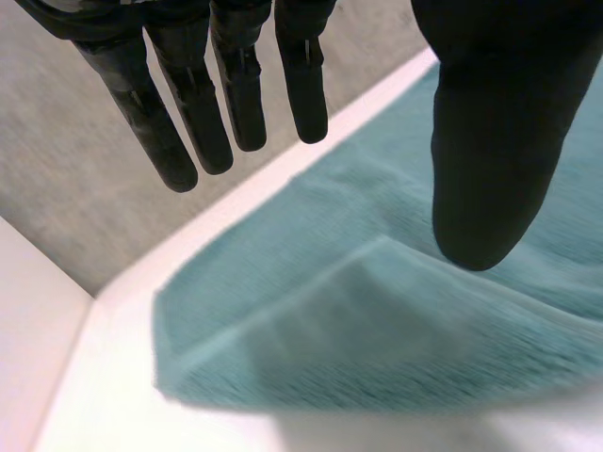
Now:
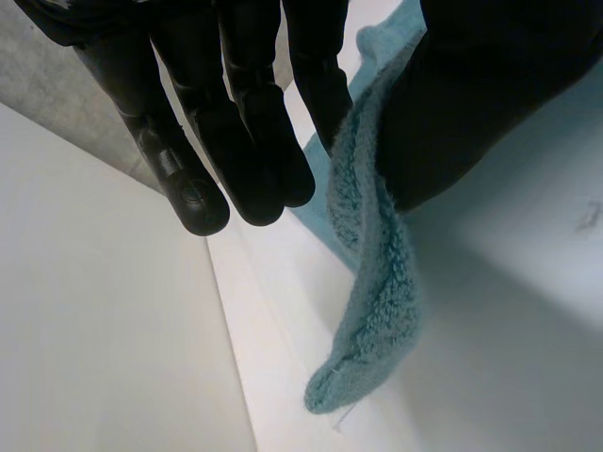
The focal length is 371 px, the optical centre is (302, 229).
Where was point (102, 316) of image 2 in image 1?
out of view
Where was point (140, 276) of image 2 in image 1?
out of view
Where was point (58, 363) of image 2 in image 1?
out of view
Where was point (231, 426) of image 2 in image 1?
out of view
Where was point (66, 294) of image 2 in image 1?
out of view
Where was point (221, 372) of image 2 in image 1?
out of view
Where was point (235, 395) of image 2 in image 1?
out of view
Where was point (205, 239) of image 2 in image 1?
[81, 329]
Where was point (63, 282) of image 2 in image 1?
out of view
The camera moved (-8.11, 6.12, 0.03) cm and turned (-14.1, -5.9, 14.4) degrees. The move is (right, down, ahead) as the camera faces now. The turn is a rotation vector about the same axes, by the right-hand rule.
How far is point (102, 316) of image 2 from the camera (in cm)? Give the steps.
In image 1: out of view, so can't triangulate
Depth ~ 31.5 cm
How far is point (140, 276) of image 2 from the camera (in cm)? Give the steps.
In image 1: out of view, so can't triangulate
Depth ~ 40.2 cm
